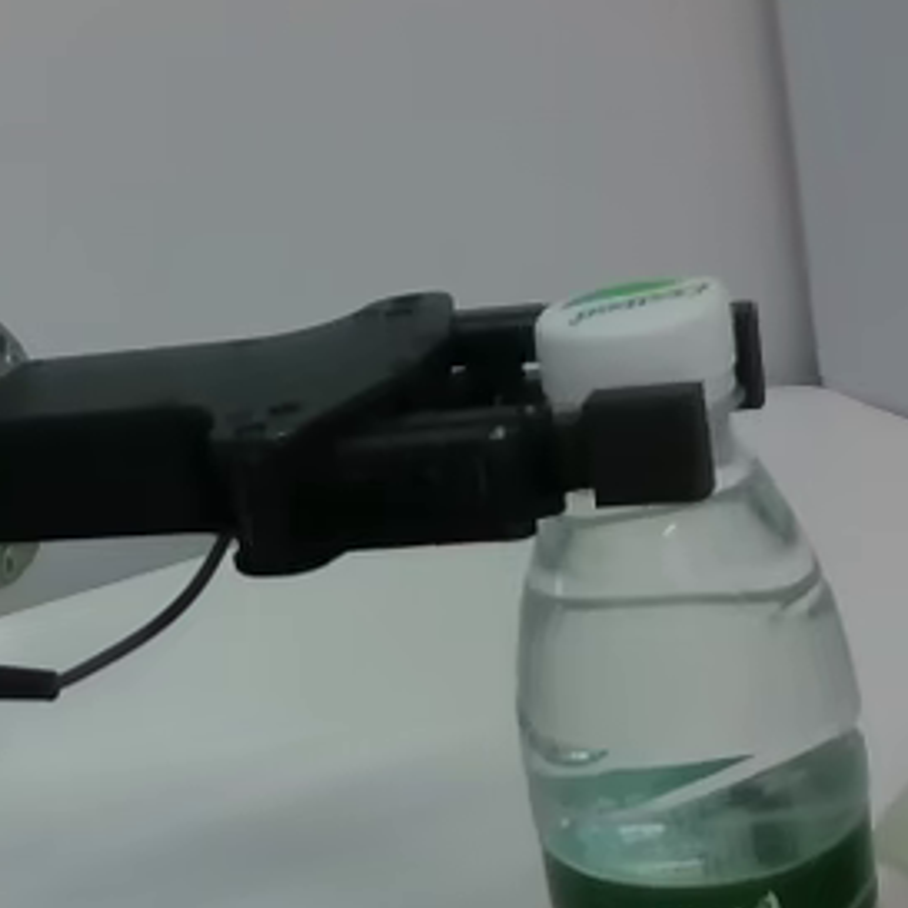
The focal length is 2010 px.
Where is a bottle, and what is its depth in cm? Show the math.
Position in the image: (683, 656)
Edge pixels: (531, 784), (861, 743)
Size in pixels = sqrt((861 - 531)^2 + (784 - 743)^2) = 333 px
True size: about 5.7 cm
Depth = focal length * true size / size in pixels = 2010 * 5.7 / 333 = 34.4 cm
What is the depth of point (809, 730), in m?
0.345
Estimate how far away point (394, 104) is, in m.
0.769
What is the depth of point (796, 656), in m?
0.343
